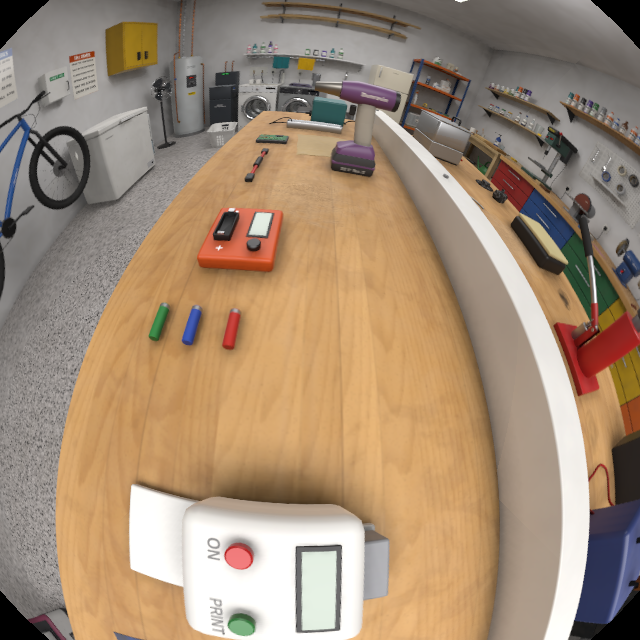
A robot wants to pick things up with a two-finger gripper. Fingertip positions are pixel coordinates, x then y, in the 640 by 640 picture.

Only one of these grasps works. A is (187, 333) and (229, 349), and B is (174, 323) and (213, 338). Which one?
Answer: B

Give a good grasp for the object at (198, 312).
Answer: [[182, 325], [206, 329]]

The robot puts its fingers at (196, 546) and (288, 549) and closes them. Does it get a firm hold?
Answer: Yes

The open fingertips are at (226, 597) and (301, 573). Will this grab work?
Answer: No

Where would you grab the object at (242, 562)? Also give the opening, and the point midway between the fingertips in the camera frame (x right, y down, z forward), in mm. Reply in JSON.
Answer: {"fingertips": [[214, 536], [269, 569]], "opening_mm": 40, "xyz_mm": [-49, 146, 104]}

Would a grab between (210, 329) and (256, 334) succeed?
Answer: Yes

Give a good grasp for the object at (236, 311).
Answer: [[218, 330], [247, 332]]

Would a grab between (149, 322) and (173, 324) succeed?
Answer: Yes

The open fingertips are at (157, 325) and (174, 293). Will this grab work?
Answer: No

